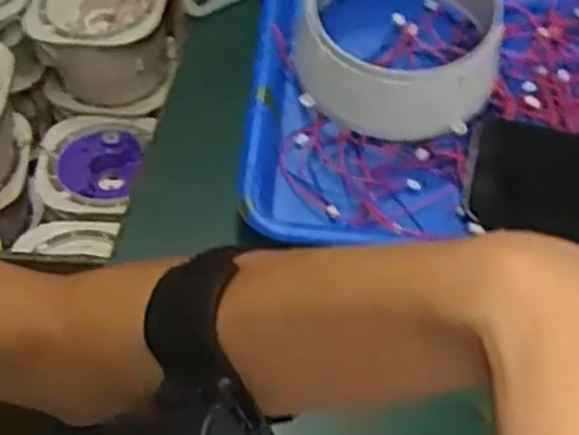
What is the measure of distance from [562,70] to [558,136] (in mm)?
50

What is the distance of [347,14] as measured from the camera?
0.577m

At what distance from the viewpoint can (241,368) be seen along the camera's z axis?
0.971 feet

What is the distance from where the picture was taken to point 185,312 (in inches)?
12.08

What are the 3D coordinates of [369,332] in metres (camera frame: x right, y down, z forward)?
(0.024, 0.034, 0.251)

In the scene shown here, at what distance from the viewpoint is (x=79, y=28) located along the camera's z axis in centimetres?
83.3

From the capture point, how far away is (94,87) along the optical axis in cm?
88.6

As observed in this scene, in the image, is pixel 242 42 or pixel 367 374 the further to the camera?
pixel 242 42

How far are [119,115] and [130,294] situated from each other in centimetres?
59.5

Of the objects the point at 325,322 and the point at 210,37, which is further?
the point at 210,37

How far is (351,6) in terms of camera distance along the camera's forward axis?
582 millimetres

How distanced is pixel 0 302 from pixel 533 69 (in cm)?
37.6

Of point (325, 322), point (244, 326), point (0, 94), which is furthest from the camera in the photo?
point (0, 94)

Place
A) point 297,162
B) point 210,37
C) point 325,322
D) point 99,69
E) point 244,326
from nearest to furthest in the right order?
point 325,322
point 244,326
point 297,162
point 210,37
point 99,69

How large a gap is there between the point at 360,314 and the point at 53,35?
26.29 inches

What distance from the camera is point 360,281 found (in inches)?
9.95

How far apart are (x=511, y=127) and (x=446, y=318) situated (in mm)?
337

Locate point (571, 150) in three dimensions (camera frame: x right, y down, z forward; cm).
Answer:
(17.3, -4.1, 53.3)

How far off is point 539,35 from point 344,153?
0.511 feet

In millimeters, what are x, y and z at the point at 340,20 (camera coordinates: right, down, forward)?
(34, -131, 573)

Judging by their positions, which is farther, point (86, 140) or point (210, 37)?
point (86, 140)

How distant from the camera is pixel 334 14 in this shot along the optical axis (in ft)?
1.884

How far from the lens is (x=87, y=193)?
850 millimetres
